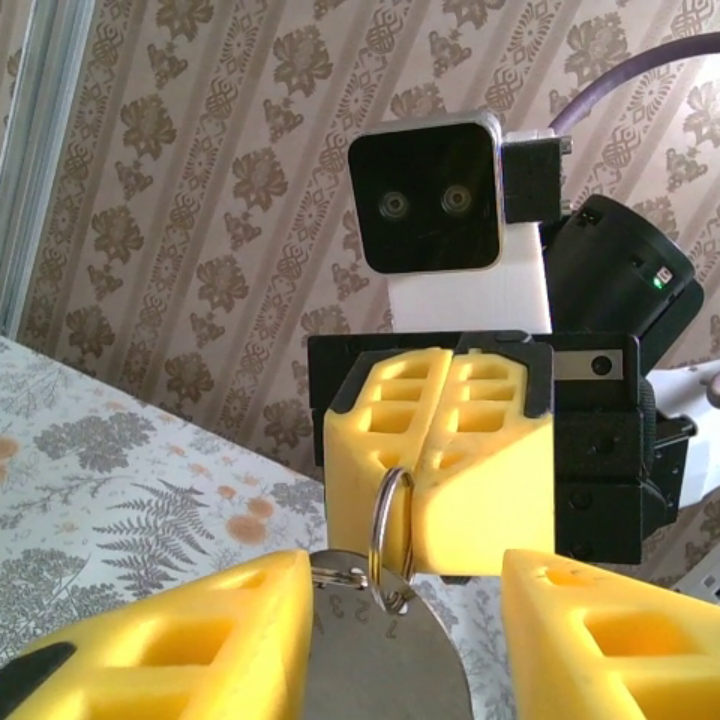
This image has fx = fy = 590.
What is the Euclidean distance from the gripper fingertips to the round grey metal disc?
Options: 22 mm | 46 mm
22 mm
